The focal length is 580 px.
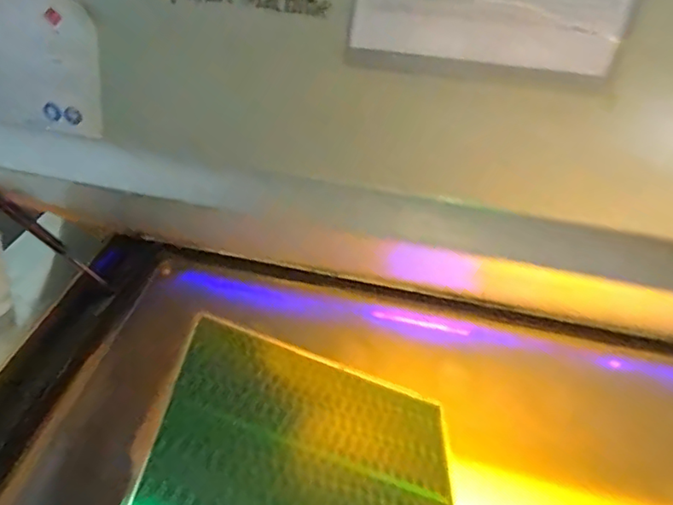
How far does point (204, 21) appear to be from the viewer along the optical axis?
728 mm

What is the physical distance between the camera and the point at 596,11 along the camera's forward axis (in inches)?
27.02

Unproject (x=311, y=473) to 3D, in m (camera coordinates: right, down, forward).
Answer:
(-0.034, 0.266, 0.719)

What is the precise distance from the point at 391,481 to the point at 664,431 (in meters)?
0.726

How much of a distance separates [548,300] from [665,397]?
274mm

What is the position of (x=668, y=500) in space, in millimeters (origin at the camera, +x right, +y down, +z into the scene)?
(614, 464, 1222)

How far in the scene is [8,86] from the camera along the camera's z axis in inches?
29.70

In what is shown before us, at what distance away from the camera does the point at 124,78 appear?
0.777 metres

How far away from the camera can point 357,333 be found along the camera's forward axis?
126.0cm

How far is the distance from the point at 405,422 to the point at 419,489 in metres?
0.097

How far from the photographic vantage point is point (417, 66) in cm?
77.0

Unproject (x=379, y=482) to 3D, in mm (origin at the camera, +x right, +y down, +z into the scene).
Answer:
(48, 286, 756)

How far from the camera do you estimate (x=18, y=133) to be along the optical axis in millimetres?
798

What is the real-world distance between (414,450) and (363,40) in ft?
1.780

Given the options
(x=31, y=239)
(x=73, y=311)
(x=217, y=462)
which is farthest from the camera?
(x=31, y=239)

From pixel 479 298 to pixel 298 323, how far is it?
14.70 inches

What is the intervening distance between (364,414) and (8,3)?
2.370 ft

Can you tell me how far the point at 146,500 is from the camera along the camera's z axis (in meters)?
0.596

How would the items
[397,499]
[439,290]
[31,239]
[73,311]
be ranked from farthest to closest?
[439,290]
[31,239]
[73,311]
[397,499]

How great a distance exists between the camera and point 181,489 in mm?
625

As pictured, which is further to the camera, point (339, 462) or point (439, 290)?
point (439, 290)

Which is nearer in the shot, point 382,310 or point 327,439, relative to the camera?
point 327,439

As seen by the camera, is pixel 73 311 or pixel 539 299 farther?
pixel 539 299
